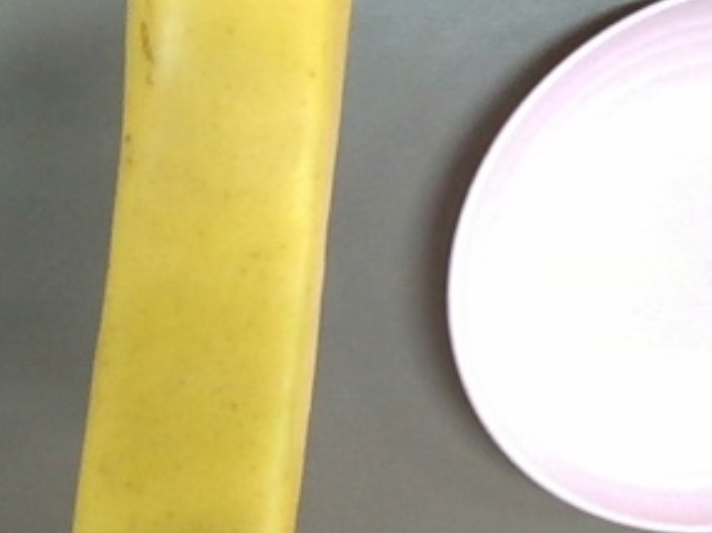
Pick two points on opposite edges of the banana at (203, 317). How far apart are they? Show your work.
Real size: about 3.3 cm
Edges: (103, 310), (316, 326)
Size in the image = sqrt((316 - 103)^2 + (326 - 310)^2) = 214 px
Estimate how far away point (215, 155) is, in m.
0.143
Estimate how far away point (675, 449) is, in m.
0.363
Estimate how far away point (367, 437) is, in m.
0.378
